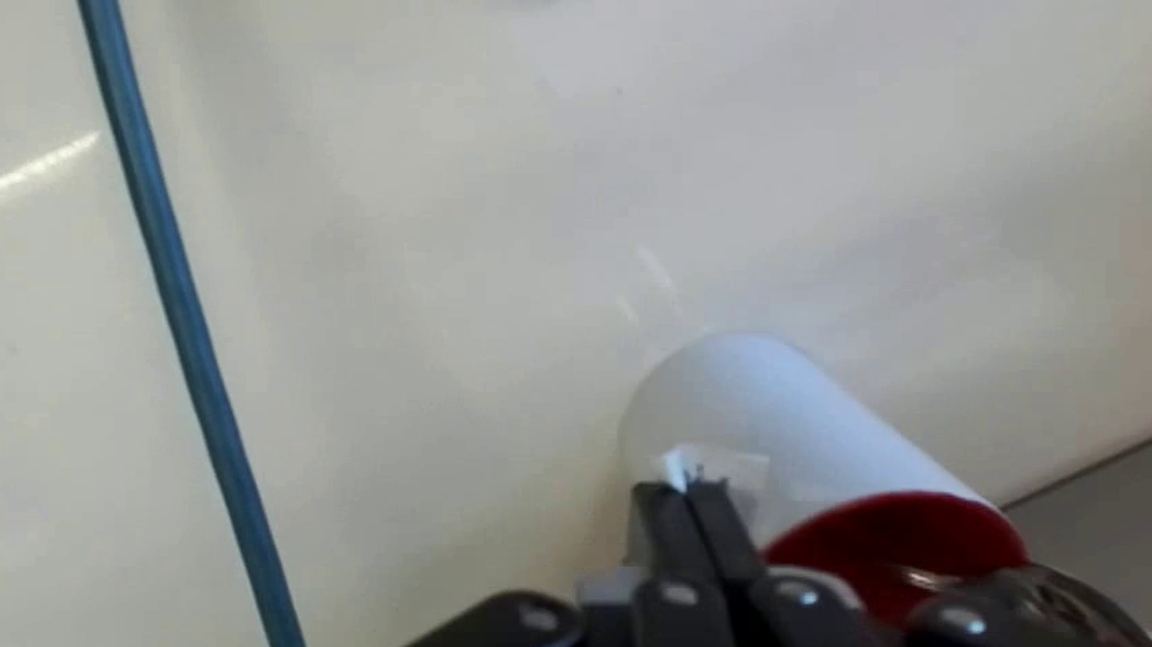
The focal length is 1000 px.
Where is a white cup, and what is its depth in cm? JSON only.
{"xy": [743, 417], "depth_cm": 28.8}
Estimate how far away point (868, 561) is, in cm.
28.8
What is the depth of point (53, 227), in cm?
28.4
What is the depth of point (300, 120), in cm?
27.8
